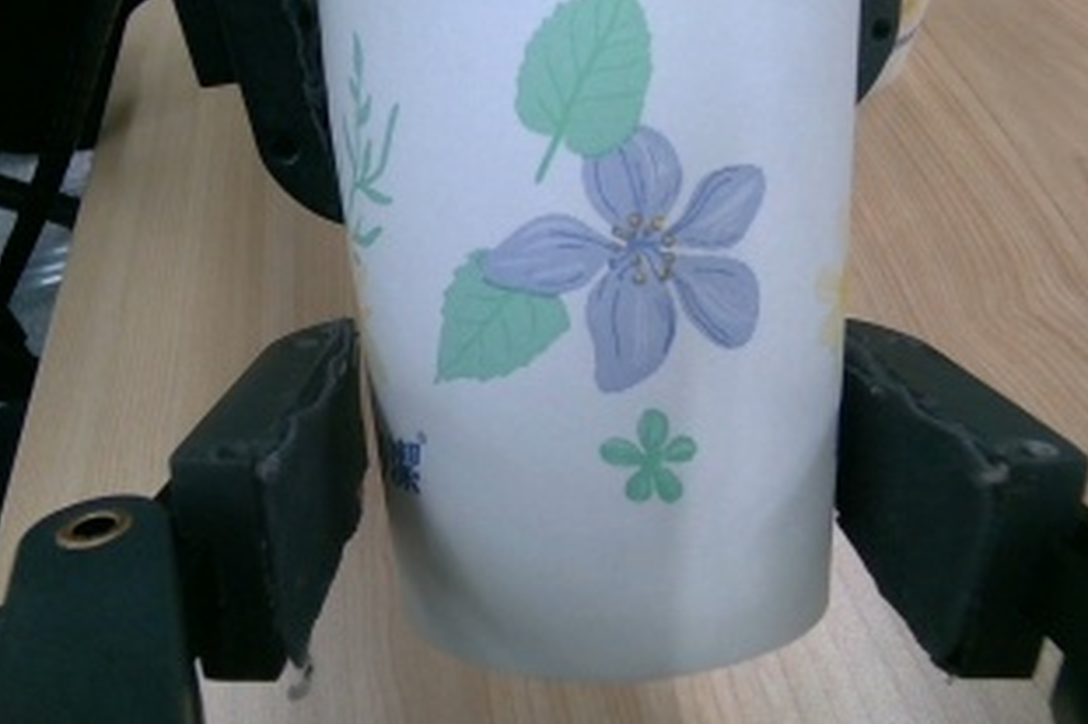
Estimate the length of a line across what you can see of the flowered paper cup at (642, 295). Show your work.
Real size: about 4.8 cm
Edges: (362, 295), (837, 295)
Size in pixels = 837 - 362 = 475 px
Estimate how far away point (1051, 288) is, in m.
0.22
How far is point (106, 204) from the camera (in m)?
0.31
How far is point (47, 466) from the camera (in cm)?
23.5
